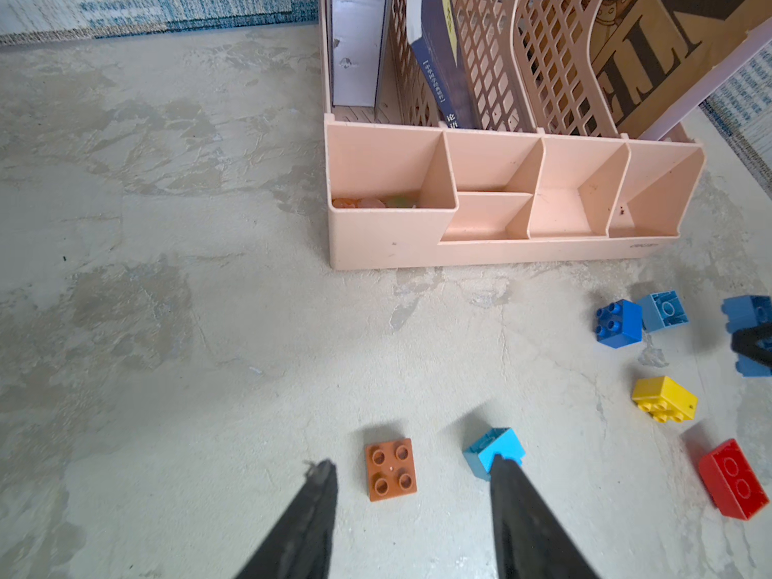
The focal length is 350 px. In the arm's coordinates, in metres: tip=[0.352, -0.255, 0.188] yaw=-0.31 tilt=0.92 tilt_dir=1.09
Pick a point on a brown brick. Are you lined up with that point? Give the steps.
Brown brick: pixel (391, 469)
Spot straight below the gripper: (371, 462)
Error right in the image ≈ 0.013 m
Error up in the image ≈ -0.004 m
Image right, in the arm's axes = (cos(yaw), sin(yaw)) = (cos(-0.31), sin(-0.31)) = (0.952, -0.305)
Image up, in the arm's axes = (-sin(yaw), cos(yaw)) = (0.305, 0.952)
Move = error right · image right + error up · image up = 0.013 · (0.952, -0.305) + (-0.004) · (0.305, 0.952) = (0.011, -0.008) m
Goal = tip + move = (0.352, -0.255) + (0.011, -0.008) = (0.363, -0.263) m
Length of the move = √(0.011² + (-0.008)²) = 0.014 m
Lined up (within 0.02 m)? 0.014 < 0.02, so yes
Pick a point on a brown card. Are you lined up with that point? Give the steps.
Brown card: pixel (680, 46)
Spot straight below the gripper: (371, 462)
Error right in the image ≈ 0.209 m
Error up in the image ≈ 0.271 m
Image right, in the arm's axes = (cos(yaw), sin(yaw)) = (cos(-0.31), sin(-0.31)) = (0.952, -0.305)
Image up, in the arm's axes = (-sin(yaw), cos(yaw)) = (0.305, 0.952)
Move = error right · image right + error up · image up = 0.209 · (0.952, -0.305) + 0.271 · (0.305, 0.952) = (0.282, 0.194) m
Goal = tip + move = (0.352, -0.255) + (0.282, 0.194) = (0.634, -0.061) m
Length of the move = √(0.282² + 0.194²) = 0.342 m
Lined up (within 0.02 m)? 0.342 ≥ 0.02, so no
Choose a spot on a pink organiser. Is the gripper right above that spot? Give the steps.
Pink organiser: pixel (477, 254)
Spot straight below the gripper: (371, 462)
Error right in the image ≈ 0.077 m
Error up in the image ≈ 0.146 m
Image right, in the arm's axes = (cos(yaw), sin(yaw)) = (cos(-0.31), sin(-0.31)) = (0.952, -0.305)
Image up, in the arm's axes = (-sin(yaw), cos(yaw)) = (0.305, 0.952)
Move = error right · image right + error up · image up = 0.077 · (0.952, -0.305) + 0.146 · (0.305, 0.952) = (0.118, 0.116) m
Goal = tip + move = (0.352, -0.255) + (0.118, 0.116) = (0.470, -0.139) m
Length of the move = √(0.118² + 0.116²) = 0.165 m
Lined up (within 0.02 m)? 0.165 ≥ 0.02, so no
